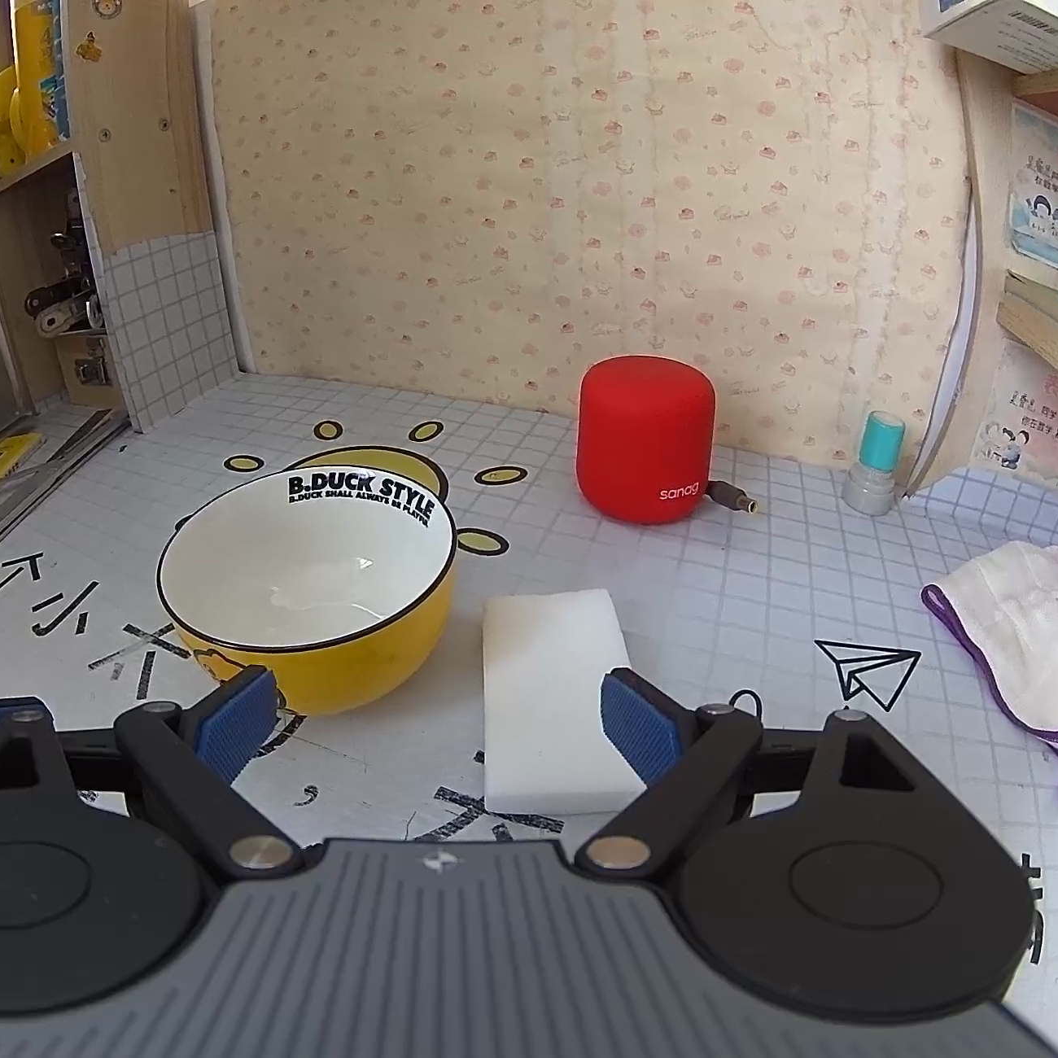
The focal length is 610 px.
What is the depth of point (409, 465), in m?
0.405
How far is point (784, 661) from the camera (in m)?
0.244
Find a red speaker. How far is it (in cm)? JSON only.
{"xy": [644, 444], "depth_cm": 30.3}
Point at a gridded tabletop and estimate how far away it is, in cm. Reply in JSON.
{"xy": [725, 586], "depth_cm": 29.0}
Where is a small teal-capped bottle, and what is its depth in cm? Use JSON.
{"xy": [877, 465], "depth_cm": 31.5}
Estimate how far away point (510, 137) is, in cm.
34.5
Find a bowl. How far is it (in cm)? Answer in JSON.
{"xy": [312, 586], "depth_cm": 26.7}
